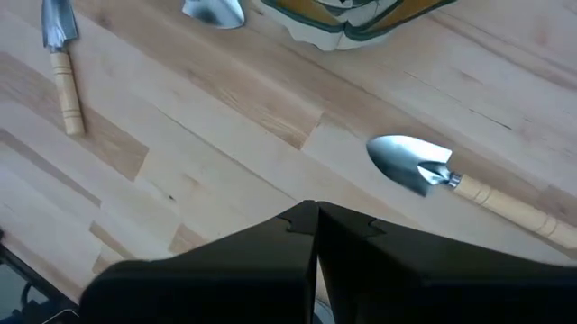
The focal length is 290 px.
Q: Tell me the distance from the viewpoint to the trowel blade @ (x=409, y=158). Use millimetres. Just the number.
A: 261
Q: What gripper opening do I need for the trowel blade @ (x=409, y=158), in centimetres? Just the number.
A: 4.3
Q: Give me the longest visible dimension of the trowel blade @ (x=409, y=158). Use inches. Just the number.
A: 2.9
